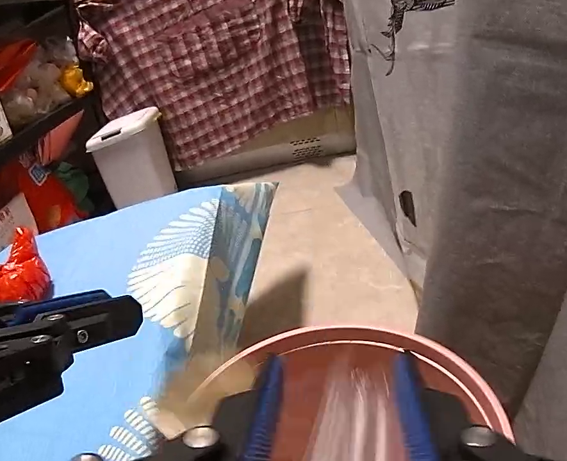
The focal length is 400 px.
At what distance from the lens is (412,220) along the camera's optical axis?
56.7 cm

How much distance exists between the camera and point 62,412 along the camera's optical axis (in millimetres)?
261

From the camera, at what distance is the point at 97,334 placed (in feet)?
0.476

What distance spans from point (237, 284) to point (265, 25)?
896 millimetres

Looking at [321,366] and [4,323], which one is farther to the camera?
[321,366]

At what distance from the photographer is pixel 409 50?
393 mm

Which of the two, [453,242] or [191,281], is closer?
[453,242]

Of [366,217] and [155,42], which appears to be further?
[155,42]

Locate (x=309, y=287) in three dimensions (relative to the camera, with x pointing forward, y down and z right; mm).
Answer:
(812, 118, 54)

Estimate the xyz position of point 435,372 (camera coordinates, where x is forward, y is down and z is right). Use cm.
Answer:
(27.9, 11.2, 11.9)

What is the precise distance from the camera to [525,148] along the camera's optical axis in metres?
0.212

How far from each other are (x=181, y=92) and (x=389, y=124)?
0.834 metres

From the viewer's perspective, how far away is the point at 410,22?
367 millimetres

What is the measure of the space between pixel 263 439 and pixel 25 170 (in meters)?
1.052

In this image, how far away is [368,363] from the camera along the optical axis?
32.2 centimetres

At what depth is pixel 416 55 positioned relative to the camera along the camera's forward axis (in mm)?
384

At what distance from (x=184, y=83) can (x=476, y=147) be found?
109.0 centimetres

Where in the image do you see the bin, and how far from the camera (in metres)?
(337, 335), 0.323 metres

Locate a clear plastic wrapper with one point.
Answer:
(348, 444)
